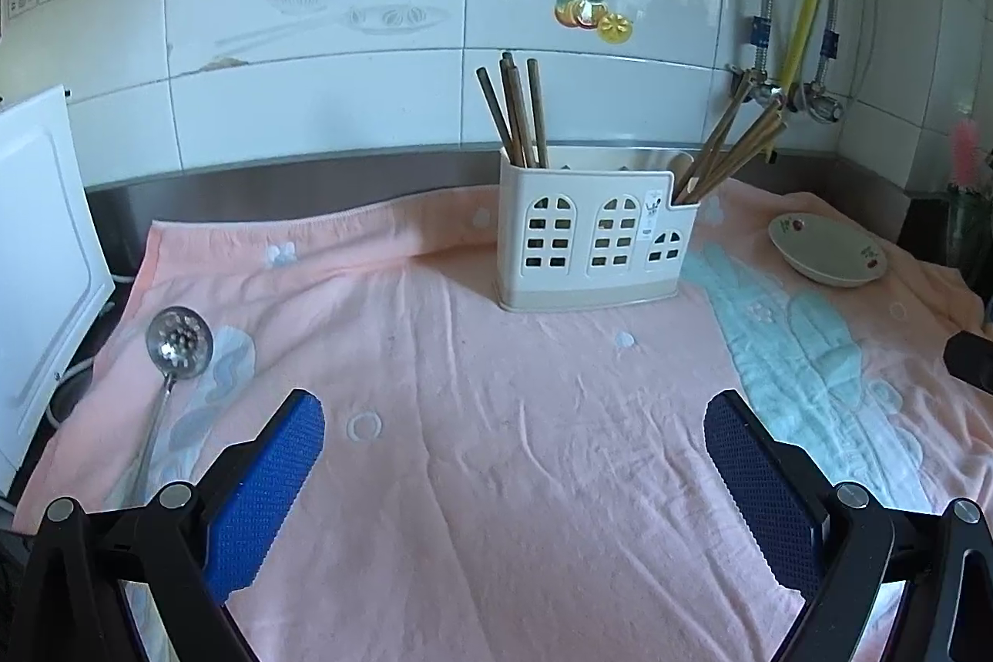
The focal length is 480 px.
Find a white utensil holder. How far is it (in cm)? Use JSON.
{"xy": [592, 230], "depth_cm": 41.4}
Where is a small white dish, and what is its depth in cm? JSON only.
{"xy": [827, 251], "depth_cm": 56.8}
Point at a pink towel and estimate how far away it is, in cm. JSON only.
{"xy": [515, 505], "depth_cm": 26.8}
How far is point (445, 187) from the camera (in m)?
0.512
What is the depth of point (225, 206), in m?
0.450
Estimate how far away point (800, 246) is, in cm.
58.1
